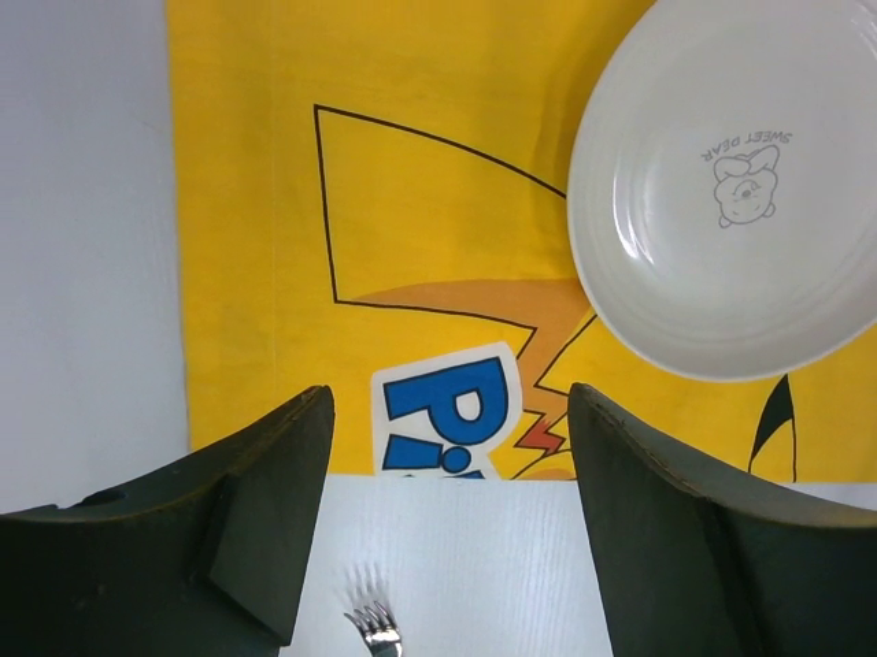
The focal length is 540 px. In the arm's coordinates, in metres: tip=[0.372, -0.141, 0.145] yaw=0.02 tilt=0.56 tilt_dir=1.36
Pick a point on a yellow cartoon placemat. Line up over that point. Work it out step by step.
Yellow cartoon placemat: at (274, 274)
Spot straight below the gripper: (416, 288)
Offset right in the image ≈ -0.068 m
Offset up in the image ≈ 0.009 m
Image right, in the arm's axes = (cos(yaw), sin(yaw)) = (cos(0.02), sin(0.02)) = (1.000, 0.020)
Image up, in the arm's axes = (-sin(yaw), cos(yaw)) = (-0.020, 1.000)
Move = offset right · image right + offset up · image up = -0.068 · (1.000, 0.020) + 0.009 · (-0.020, 1.000) = (-0.068, 0.008) m
Goal = tip + move = (0.372, -0.141) + (-0.068, 0.008) = (0.304, -0.133) m
Distance to move = √((-0.068)² + 0.008²) = 0.068 m
Already lined up (within 0.02 m)? 0.068 ≥ 0.02, so no
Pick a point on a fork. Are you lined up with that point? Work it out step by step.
Fork: at (373, 630)
Spot straight below the gripper: (416, 288)
Offset right in the image ≈ -0.035 m
Offset up in the image ≈ -0.236 m
Image right, in the arm's axes = (cos(yaw), sin(yaw)) = (cos(0.02), sin(0.02)) = (1.000, 0.020)
Image up, in the arm's axes = (-sin(yaw), cos(yaw)) = (-0.020, 1.000)
Move = offset right · image right + offset up · image up = -0.035 · (1.000, 0.020) + (-0.236) · (-0.020, 1.000) = (-0.030, -0.237) m
Goal = tip + move = (0.372, -0.141) + (-0.030, -0.237) = (0.342, -0.378) m
Distance to move = √((-0.030)² + (-0.237)²) = 0.239 m
Lined up (within 0.02 m)? 0.239 ≥ 0.02, so no
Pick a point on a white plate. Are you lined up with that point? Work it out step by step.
White plate: at (726, 192)
Spot straight below the gripper: (416, 288)
Offset right in the image ≈ 0.154 m
Offset up in the image ≈ 0.045 m
Image right, in the arm's axes = (cos(yaw), sin(yaw)) = (cos(0.02), sin(0.02)) = (1.000, 0.020)
Image up, in the arm's axes = (-sin(yaw), cos(yaw)) = (-0.020, 1.000)
Move = offset right · image right + offset up · image up = 0.154 · (1.000, 0.020) + 0.045 · (-0.020, 1.000) = (0.153, 0.048) m
Goal = tip + move = (0.372, -0.141) + (0.153, 0.048) = (0.525, -0.093) m
Distance to move = √(0.153² + 0.048²) = 0.160 m
Lined up (within 0.02 m)? 0.160 ≥ 0.02, so no
